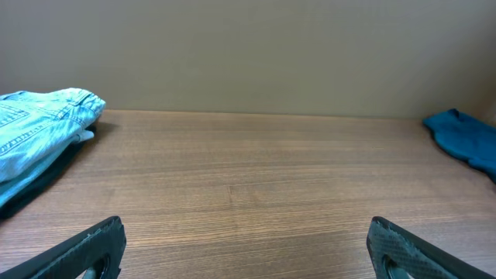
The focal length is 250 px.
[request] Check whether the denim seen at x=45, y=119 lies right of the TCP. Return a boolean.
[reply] False
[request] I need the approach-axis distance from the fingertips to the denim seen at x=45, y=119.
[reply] ~28.5 cm
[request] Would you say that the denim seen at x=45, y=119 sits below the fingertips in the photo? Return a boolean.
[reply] False
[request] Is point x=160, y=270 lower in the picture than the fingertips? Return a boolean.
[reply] True
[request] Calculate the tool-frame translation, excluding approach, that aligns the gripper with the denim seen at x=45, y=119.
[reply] Left: 31.2 cm and down: 6.7 cm
